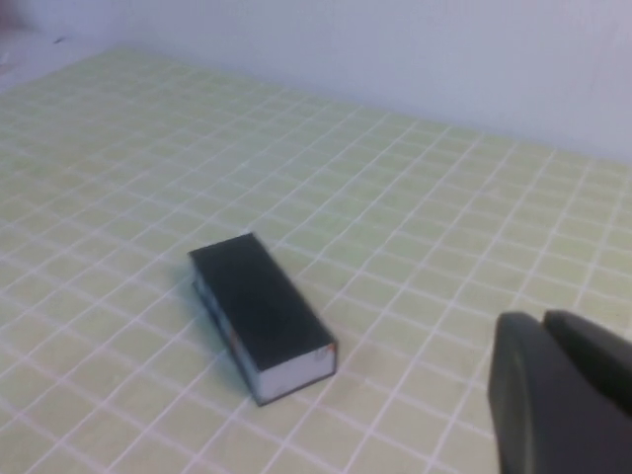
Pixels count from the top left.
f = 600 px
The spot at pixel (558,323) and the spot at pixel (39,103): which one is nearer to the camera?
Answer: the spot at pixel (558,323)
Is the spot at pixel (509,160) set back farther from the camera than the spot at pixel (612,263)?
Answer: yep
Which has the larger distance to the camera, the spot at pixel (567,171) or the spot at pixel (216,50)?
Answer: the spot at pixel (216,50)
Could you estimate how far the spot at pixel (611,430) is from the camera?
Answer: approx. 8 cm
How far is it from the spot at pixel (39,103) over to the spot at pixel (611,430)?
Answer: approx. 104 cm
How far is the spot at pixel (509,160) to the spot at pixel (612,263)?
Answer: approx. 24 cm
